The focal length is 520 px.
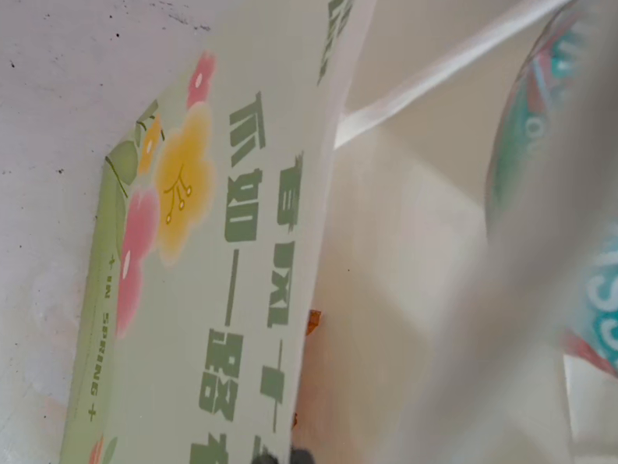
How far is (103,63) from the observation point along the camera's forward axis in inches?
13.28

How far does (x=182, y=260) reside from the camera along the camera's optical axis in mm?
147

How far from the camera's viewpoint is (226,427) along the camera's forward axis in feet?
0.36

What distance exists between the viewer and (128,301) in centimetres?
18.2

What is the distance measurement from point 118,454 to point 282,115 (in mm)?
111

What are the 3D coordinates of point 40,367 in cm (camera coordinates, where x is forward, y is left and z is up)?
(28.9, 14.8, -6.9)

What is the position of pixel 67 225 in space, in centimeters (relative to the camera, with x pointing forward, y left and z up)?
(30.9, 14.5, 0.4)

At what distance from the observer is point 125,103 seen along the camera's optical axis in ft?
1.12

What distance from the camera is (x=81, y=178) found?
0.32m

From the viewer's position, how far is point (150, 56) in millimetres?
359

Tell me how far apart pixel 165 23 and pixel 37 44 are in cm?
9.3

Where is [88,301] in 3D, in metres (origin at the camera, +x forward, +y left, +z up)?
(0.294, 0.125, -0.035)

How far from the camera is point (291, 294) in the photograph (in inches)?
3.96

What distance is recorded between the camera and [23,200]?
296mm
